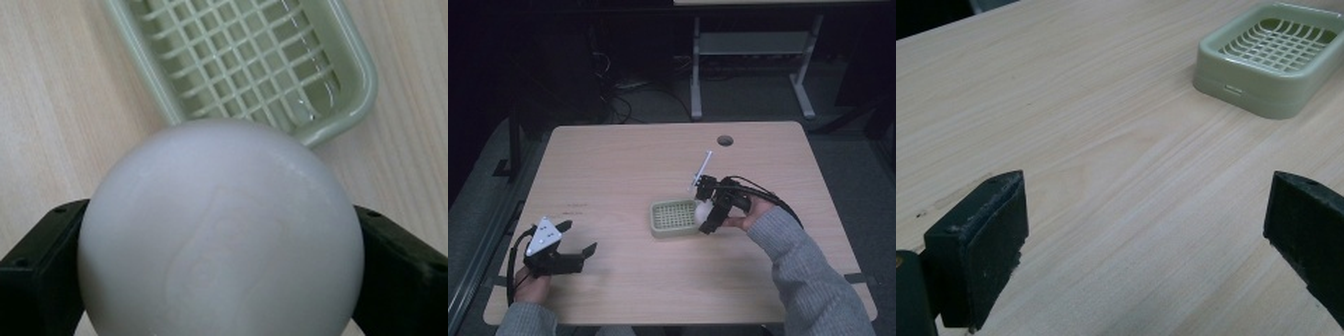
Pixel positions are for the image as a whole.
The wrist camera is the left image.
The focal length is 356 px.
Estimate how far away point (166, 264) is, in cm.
6.8
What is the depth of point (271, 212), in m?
0.067
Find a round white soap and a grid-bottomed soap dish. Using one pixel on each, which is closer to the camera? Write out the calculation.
Round white soap: pixel (220, 251), depth ≈ 6.7 cm
Grid-bottomed soap dish: pixel (246, 56), depth ≈ 16.3 cm
Comparison: 6.7 < 16.3
Closer to the camera: round white soap
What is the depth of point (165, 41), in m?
0.164
